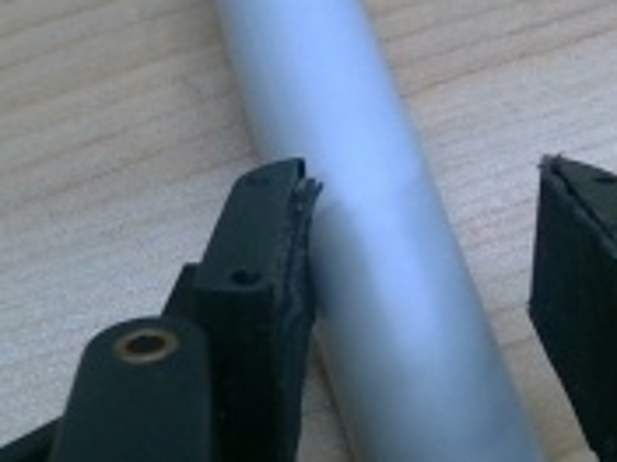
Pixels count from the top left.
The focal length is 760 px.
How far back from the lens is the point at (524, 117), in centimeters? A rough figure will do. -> about 14 cm
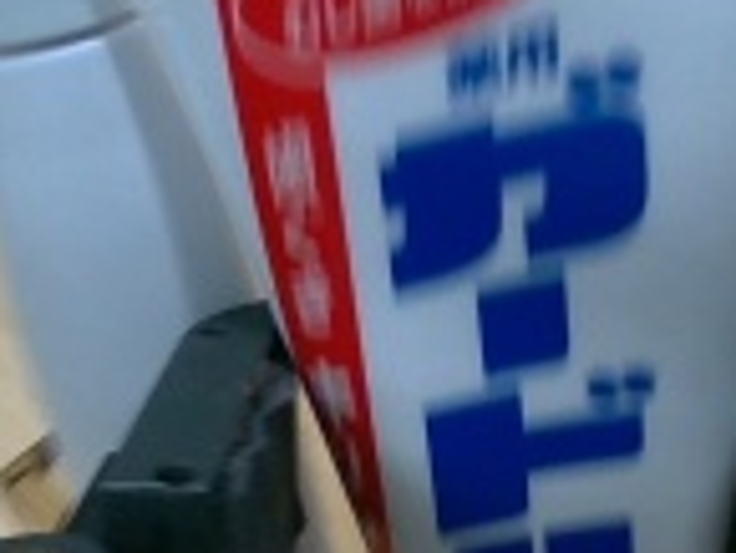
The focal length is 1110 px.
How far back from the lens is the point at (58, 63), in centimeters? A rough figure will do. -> about 9 cm
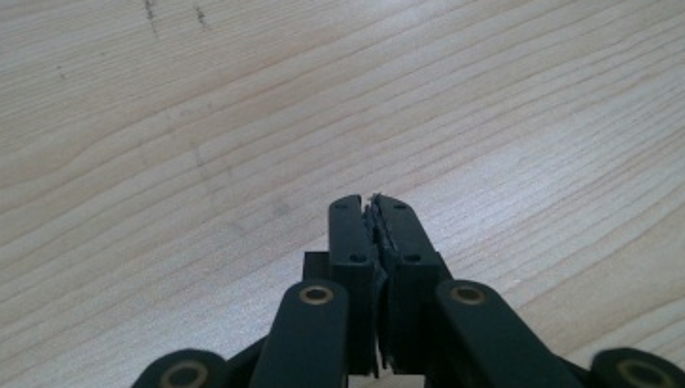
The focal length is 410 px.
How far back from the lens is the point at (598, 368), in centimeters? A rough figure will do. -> about 6 cm
